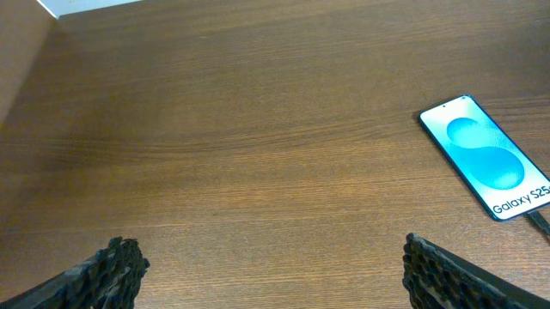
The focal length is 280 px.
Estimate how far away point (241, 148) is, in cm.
40.6
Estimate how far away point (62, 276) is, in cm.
6.8
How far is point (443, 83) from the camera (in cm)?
39.8
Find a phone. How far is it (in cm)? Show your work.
Location: (507, 181)
Edges: (446, 102), (529, 210)
Span in the image = sqrt((529 - 446)^2 + (210 - 102)^2) = 136 px
True span ≈ 15.7 cm
Distance = focal length * true span / span in the image = 280 * 15.7 / 136 = 32.3 cm
